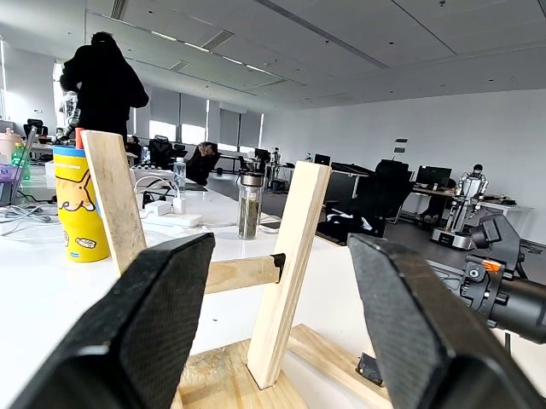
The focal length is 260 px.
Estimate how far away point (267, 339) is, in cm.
24.8
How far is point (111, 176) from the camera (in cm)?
15.0
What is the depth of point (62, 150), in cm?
42.8
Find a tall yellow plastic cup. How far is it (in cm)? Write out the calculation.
Location: (77, 205)
Edge pixels: (65, 147), (90, 262)
Apparent size = √((90 − 65)² + (262 − 147)²) = 118 px
Real size ≈ 20.8 cm
Depth = focal length × real size / apparent size = 260 × 20.8 / 118 = 45.8 cm
